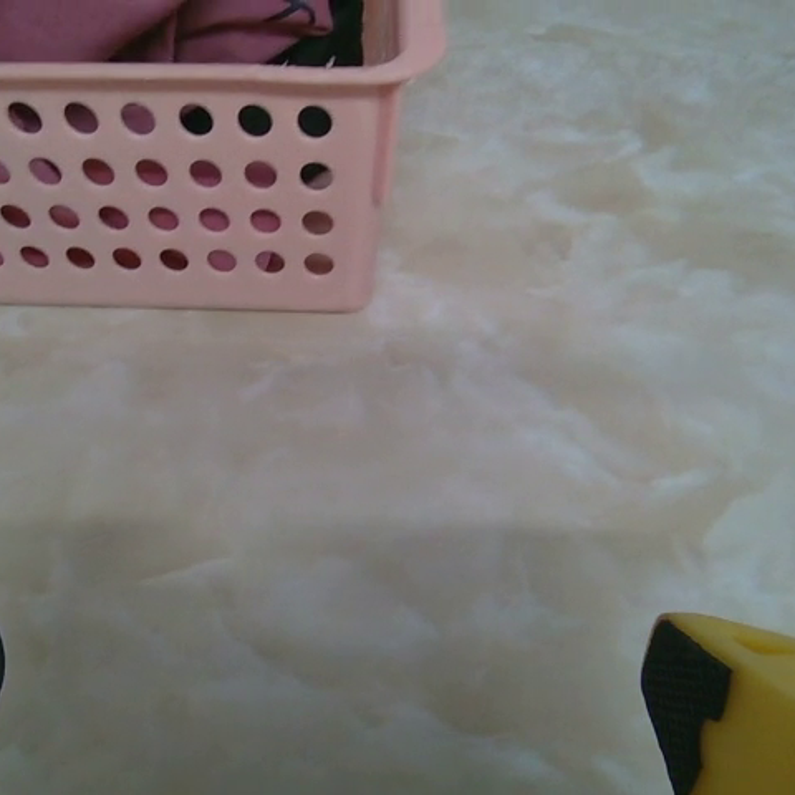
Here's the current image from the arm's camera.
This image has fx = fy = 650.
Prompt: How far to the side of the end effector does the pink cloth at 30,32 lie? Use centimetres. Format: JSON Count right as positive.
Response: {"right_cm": -7.6}

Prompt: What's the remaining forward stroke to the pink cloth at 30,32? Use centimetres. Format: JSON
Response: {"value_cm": 12.4}

